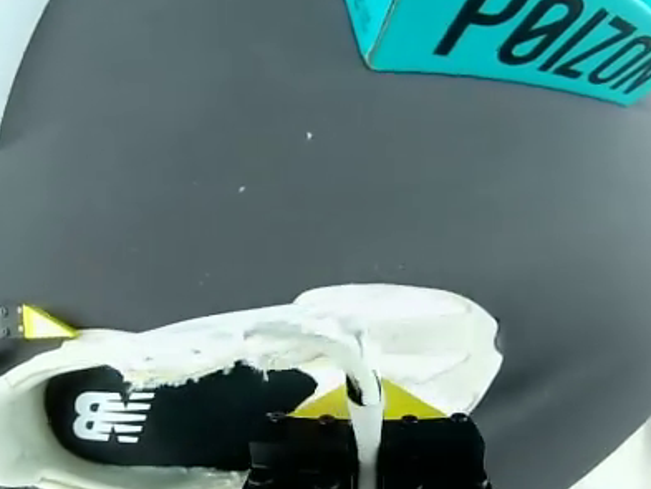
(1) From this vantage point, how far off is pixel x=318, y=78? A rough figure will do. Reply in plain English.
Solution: About 256 mm from the camera.
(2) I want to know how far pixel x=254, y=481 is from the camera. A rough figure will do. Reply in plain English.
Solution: Close to 68 mm.
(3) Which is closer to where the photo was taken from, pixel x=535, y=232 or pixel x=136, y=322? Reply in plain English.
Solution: Pixel x=136, y=322 sits closer.
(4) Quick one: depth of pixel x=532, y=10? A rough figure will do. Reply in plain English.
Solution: I'd estimate 188 mm.
